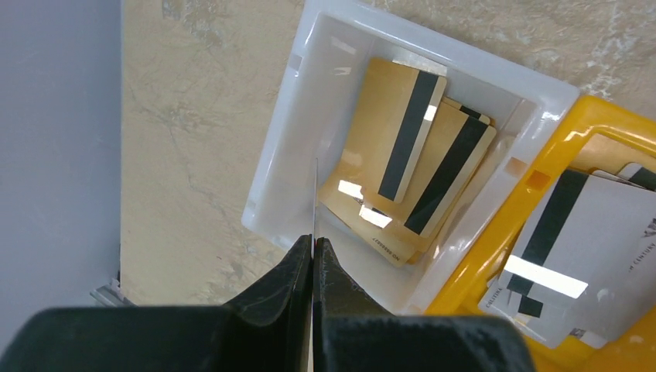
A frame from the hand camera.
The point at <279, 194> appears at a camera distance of 8.5 inches.
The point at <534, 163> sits 5.2 inches from the camera.
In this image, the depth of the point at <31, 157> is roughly 13.1 inches.
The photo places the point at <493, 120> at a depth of 7.9 inches.
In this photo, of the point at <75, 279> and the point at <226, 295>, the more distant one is the point at <75, 279>.
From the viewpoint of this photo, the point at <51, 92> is 12.7 inches away.
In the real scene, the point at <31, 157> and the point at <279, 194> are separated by 11.7 inches, point to point.
